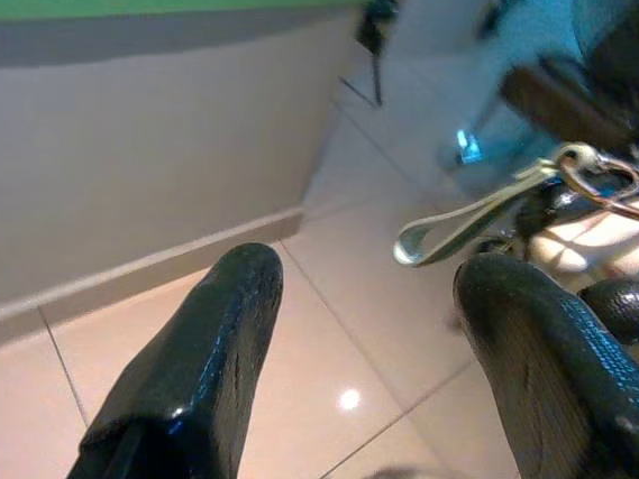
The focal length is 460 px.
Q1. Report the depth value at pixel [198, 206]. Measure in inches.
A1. About 34.3 in.

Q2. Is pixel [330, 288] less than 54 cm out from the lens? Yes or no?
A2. No.

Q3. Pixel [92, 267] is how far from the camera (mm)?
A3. Close to 827 mm.

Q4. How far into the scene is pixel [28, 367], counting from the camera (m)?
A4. The depth is 0.815 m.

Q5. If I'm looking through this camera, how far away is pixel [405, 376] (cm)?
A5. It's roughly 98.2 cm from the lens.

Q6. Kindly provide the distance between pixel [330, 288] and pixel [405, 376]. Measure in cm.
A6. Estimated: 25.6 cm.

